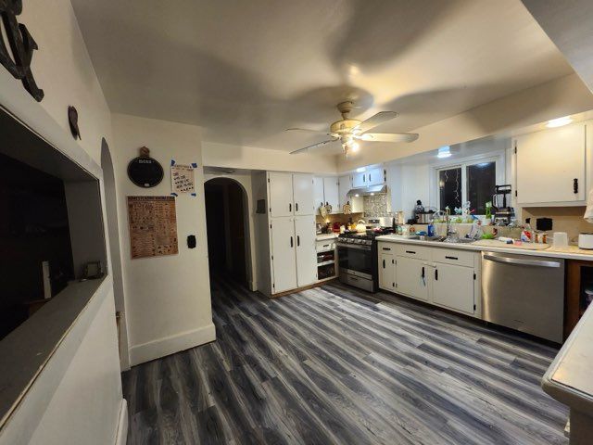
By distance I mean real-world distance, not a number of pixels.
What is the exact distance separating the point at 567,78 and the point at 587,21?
1.44 metres

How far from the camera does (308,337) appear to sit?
267 cm

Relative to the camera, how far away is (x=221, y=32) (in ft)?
4.50

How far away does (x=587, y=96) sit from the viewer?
1911 millimetres

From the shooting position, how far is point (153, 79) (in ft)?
5.87

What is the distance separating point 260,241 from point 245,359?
2084mm

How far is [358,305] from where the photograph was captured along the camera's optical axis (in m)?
3.46

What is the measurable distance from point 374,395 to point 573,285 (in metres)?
2.04

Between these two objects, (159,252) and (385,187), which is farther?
(385,187)

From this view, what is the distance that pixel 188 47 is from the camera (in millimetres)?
1479

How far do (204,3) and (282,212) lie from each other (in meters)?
2.93

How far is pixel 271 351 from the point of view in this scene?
8.04 ft

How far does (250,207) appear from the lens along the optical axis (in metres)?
4.24

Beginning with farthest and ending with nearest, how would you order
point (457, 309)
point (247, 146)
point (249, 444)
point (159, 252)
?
point (247, 146)
point (457, 309)
point (159, 252)
point (249, 444)

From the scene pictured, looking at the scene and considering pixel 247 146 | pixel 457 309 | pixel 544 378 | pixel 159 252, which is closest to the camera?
pixel 544 378

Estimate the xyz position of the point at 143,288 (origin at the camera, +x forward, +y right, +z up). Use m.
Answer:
(2.39, -1.50, -0.65)

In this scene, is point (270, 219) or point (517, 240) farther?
point (270, 219)

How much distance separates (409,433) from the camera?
1512mm

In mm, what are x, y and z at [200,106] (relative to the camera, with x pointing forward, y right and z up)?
(2221, -872, 1058)

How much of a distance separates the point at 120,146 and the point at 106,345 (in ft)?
5.88

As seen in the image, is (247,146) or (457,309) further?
(247,146)

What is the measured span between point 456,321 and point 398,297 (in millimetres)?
861

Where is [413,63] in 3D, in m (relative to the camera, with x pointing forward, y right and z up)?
(1.71, 0.82, 1.11)
